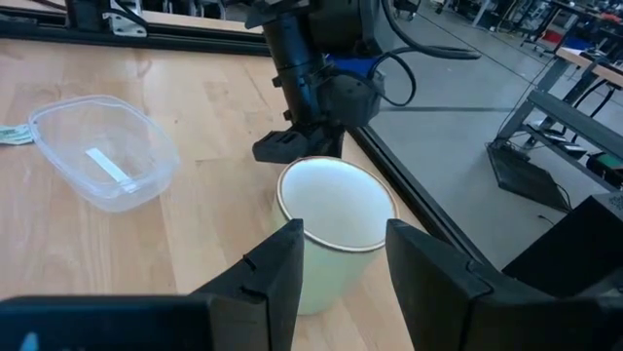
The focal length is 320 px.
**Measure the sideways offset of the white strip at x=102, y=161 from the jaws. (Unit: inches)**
For the fingers to line up with the white strip at x=102, y=161, the hand should shift 9.6 inches left.

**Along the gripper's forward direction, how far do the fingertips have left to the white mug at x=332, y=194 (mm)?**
Only counting the approach direction, the white mug at x=332, y=194 is forward of the fingertip plane by 128 millimetres.

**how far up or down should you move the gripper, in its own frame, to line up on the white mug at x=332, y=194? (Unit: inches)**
In the gripper's frame, the vertical correction needed to align with the white mug at x=332, y=194 is 1.7 inches down.

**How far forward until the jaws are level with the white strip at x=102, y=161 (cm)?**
Looking down the gripper's axis, the fingertips are behind the white strip at x=102, y=161 by 23.3 centimetres.

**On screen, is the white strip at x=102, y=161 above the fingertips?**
Yes.

